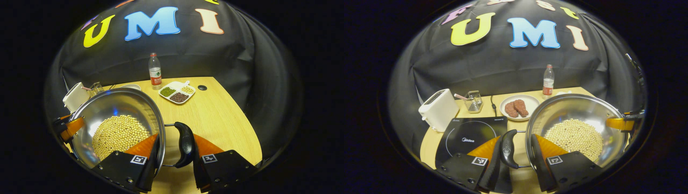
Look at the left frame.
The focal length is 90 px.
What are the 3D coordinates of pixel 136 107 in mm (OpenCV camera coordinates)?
(-87, 23, 195)

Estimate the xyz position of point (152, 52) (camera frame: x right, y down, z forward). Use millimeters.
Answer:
(-125, -334, 462)

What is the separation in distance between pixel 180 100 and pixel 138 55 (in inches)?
16.59

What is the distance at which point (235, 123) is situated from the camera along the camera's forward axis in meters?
0.261

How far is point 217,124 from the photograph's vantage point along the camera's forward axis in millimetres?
276

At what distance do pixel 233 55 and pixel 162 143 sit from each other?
0.707m

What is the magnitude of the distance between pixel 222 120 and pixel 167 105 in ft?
0.823

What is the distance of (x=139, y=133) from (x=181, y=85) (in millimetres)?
382

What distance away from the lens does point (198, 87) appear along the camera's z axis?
48.2 cm

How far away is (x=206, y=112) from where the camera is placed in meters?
0.329

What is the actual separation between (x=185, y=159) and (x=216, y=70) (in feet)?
2.139

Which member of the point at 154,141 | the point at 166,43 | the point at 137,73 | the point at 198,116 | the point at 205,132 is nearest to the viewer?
the point at 154,141

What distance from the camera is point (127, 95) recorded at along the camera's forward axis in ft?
0.622

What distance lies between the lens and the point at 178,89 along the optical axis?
1.502 ft

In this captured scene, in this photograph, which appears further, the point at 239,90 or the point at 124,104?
the point at 239,90

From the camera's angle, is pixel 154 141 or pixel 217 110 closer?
pixel 154 141

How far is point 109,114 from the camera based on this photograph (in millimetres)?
202

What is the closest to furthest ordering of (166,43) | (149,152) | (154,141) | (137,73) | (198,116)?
(149,152) → (154,141) → (198,116) → (166,43) → (137,73)

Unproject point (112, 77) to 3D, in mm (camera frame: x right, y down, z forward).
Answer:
(-476, -191, 539)

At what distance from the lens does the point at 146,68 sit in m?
0.540

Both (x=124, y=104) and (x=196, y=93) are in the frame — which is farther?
(x=196, y=93)

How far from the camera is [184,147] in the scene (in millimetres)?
91

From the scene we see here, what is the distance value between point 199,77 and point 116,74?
2.059 feet
